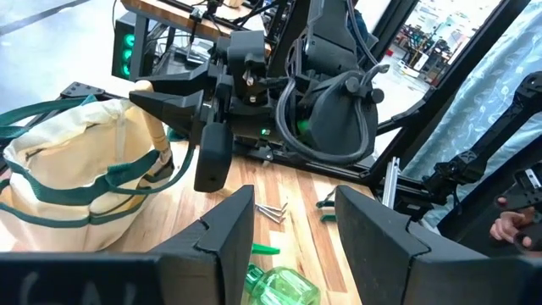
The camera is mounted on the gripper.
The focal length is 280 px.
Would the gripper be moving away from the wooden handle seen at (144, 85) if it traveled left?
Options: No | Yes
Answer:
No
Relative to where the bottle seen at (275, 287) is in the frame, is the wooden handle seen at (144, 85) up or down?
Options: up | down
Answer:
up
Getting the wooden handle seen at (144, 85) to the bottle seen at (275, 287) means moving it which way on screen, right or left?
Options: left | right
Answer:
right
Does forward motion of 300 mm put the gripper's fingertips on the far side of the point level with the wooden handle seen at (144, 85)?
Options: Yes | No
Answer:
Yes
